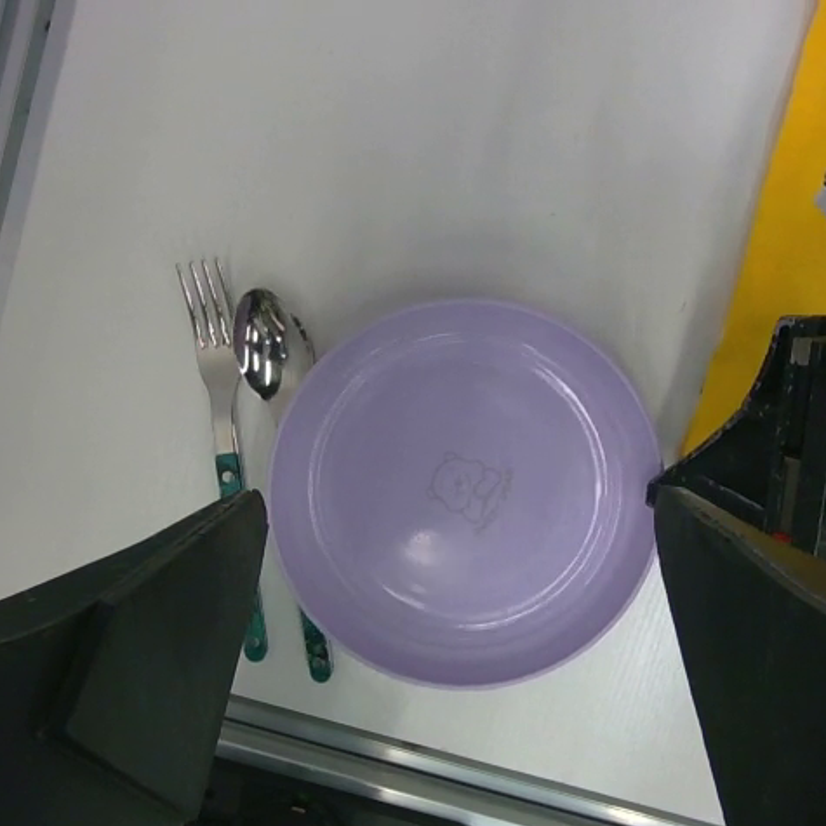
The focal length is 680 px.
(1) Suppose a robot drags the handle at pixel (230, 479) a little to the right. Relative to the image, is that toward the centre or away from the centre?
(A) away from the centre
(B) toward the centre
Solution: (B)
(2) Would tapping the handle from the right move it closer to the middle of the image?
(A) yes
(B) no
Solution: (B)
